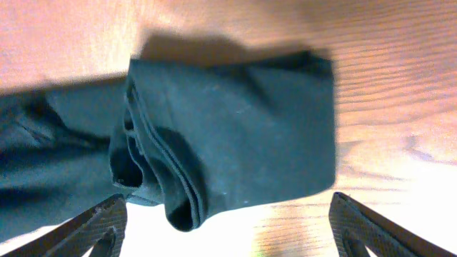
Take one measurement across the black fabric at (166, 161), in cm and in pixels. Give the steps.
Physical size: about 11.9 cm
Opposite edges: (161, 62), (169, 221)
Size in pixels = sqrt((169 - 161)^2 + (221 - 62)^2) = 159 px
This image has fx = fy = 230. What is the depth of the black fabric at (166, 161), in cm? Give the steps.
Distance = focal length * physical size / size in pixels = 230 * 11.9 / 159 = 17.2 cm
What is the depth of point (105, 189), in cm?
18.7
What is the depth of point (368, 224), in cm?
7.0
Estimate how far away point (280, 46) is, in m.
0.194
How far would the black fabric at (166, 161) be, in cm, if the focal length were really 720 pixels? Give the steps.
Distance = focal length * physical size / size in pixels = 720 * 11.9 / 159 = 53.9 cm
